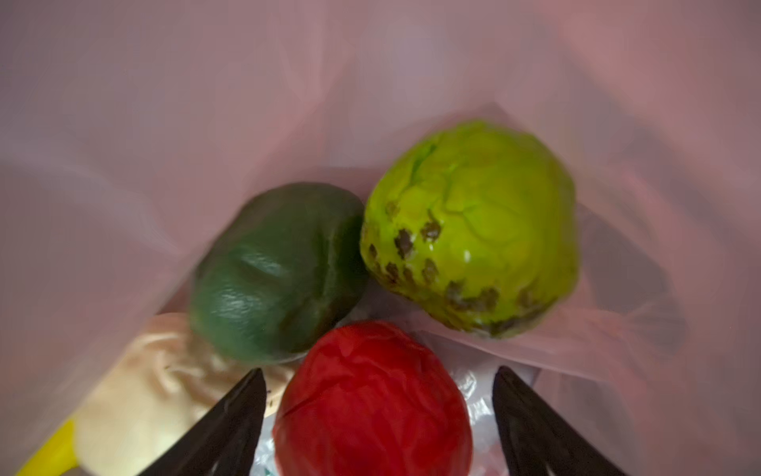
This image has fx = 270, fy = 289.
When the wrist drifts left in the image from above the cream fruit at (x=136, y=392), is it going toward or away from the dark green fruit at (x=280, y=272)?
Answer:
away from
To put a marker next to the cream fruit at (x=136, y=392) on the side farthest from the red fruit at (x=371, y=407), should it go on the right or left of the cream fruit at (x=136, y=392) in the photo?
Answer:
left
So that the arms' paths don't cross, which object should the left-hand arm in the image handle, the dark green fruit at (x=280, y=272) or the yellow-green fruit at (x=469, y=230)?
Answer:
the dark green fruit
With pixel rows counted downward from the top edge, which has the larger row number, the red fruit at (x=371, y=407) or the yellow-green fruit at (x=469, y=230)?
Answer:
the red fruit
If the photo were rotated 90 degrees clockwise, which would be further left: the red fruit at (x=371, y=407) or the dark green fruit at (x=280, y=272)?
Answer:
the red fruit
